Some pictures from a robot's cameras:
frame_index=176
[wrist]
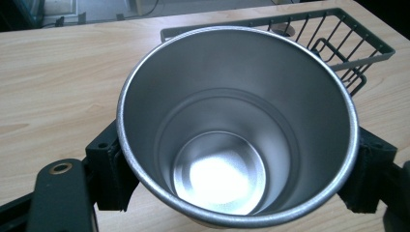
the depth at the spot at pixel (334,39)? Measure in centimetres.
About 40.4 cm
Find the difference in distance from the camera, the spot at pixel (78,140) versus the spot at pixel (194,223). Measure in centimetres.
About 3.9 cm
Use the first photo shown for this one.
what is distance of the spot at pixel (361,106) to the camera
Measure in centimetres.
About 30.9 cm
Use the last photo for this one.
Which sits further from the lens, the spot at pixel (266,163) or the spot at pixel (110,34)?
The spot at pixel (110,34)
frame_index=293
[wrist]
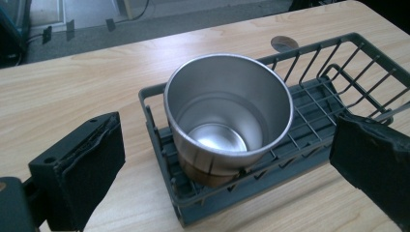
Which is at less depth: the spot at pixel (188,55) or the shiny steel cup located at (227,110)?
The shiny steel cup located at (227,110)
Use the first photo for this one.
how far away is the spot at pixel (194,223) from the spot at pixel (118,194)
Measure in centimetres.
About 15.4 cm
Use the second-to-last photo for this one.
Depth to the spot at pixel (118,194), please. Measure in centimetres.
About 7.1 cm
